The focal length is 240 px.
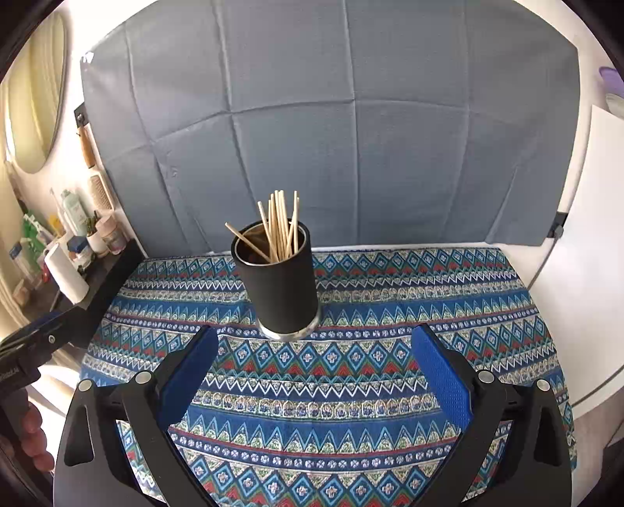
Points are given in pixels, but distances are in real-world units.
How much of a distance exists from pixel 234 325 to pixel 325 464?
282 millimetres

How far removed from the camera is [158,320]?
42.7 cm

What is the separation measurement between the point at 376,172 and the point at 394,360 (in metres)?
0.328

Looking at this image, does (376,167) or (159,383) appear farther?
(376,167)

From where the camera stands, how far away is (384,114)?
1.103ft

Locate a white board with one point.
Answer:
(584, 253)

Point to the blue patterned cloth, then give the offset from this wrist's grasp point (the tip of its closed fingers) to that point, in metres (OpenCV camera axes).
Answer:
(370, 373), offset (0.090, 0.139, 0.200)

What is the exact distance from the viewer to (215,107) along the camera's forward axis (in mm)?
338

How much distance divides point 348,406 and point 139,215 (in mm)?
635

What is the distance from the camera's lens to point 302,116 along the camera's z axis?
0.352 m

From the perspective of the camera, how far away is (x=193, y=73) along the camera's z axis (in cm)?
29.1

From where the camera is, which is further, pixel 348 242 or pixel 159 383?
pixel 348 242

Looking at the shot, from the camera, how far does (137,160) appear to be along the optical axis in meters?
0.402

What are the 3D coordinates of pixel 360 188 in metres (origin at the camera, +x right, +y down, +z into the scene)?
(0.094, -0.134, 0.438)

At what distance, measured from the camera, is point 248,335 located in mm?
399

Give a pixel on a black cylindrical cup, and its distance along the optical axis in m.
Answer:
(281, 288), 0.312 m

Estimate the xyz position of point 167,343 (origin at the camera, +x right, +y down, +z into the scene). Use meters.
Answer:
(-0.278, 0.164, 0.386)

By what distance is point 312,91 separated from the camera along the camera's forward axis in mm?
320

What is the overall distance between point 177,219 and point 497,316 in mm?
737

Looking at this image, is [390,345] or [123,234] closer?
[390,345]
